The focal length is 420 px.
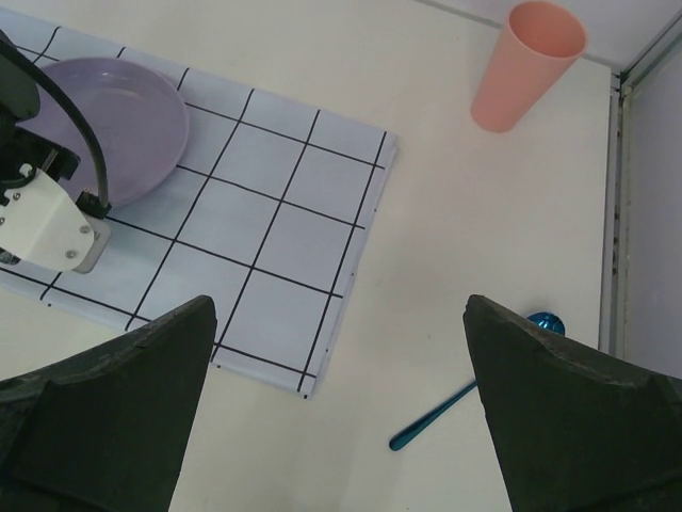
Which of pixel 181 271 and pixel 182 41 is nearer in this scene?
pixel 181 271

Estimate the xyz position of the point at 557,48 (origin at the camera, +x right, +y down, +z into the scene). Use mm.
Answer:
(238, -231, 459)

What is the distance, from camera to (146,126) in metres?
0.461

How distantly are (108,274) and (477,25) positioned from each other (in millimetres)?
594

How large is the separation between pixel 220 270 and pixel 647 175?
0.552 meters

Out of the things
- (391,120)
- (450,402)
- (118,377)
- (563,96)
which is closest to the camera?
(118,377)

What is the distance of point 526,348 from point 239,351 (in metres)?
0.322

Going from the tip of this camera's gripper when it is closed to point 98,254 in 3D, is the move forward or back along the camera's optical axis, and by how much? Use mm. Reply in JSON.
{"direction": "forward", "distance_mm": 158}

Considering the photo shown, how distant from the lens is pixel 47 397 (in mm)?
66

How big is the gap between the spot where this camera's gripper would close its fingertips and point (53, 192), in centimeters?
23.7

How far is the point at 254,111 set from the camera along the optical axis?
0.491 metres

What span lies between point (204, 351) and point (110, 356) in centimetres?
4.7

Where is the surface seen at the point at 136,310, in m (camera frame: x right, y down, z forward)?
(-0.192, 0.051, 0.384)

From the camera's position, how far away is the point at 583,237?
486 mm

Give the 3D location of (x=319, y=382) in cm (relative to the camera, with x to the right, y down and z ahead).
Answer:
(-2.3, 11.6, 38.1)

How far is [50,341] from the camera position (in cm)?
36.5

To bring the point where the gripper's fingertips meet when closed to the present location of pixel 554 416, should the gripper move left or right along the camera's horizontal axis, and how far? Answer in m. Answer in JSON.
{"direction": "right", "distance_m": 0.047}

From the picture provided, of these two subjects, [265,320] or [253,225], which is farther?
[253,225]

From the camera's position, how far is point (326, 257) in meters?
0.430

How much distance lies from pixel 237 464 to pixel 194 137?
0.341 meters

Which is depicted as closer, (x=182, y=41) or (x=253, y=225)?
(x=253, y=225)

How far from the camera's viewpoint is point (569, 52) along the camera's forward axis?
1.451 ft

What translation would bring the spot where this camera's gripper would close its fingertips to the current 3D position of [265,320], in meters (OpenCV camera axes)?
(-0.073, 0.045, 0.247)

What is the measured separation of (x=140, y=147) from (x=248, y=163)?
11.7 centimetres

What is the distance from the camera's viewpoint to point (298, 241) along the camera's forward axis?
1.422 ft

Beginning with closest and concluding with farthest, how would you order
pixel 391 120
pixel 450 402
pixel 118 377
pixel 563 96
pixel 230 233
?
pixel 118 377, pixel 450 402, pixel 230 233, pixel 391 120, pixel 563 96

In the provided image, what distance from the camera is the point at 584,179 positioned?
0.521 metres
